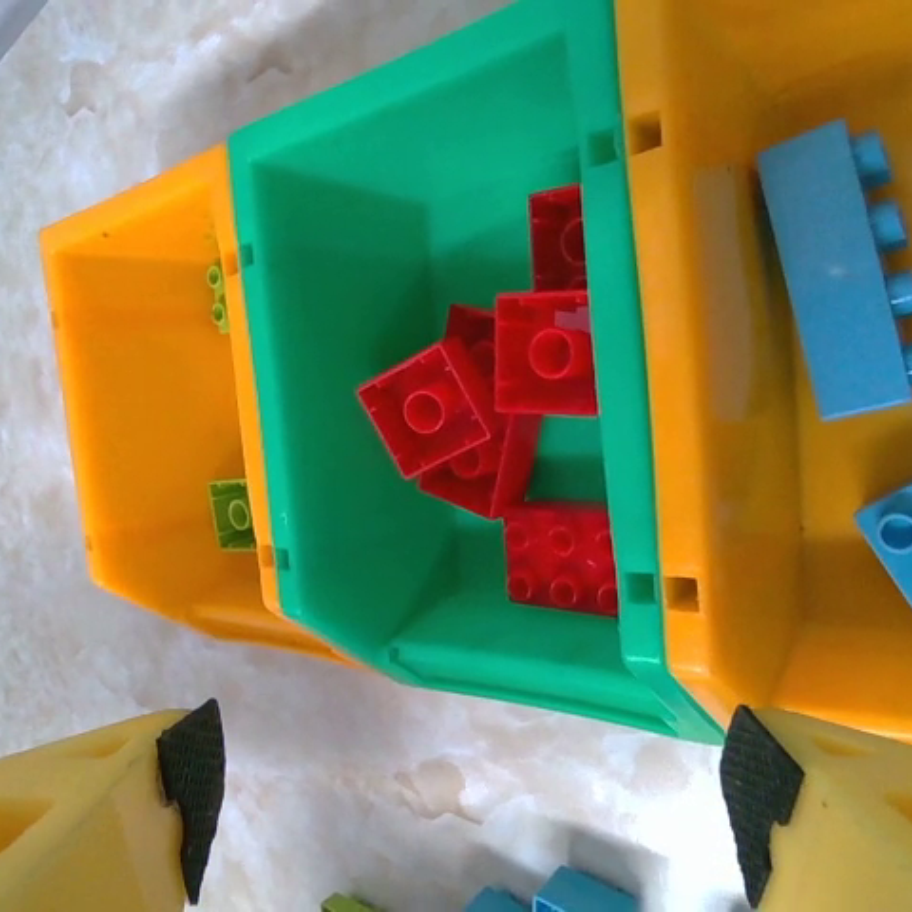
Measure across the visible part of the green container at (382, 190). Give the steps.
True size ≈ 18.2 cm
Opposite edges: (409, 56), (505, 699)
Size in pixels = √((505 - 409)² + (699 - 56)²) = 650 px
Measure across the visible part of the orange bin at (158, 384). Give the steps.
True size ≈ 18.0 cm
Opposite edges: (122, 194), (218, 635)
Size in pixels = √((218 - 122)² + (635 - 194)²) = 451 px
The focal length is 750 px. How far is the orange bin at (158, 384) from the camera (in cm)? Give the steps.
Distance = focal length × true size / size in pixels = 750 × 18.0 / 451 = 29.9 cm
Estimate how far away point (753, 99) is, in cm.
17.6
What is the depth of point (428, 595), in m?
0.26
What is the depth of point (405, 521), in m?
0.26
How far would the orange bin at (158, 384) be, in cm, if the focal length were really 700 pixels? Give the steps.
Distance = focal length × true size / size in pixels = 700 × 18.0 / 451 = 27.9 cm
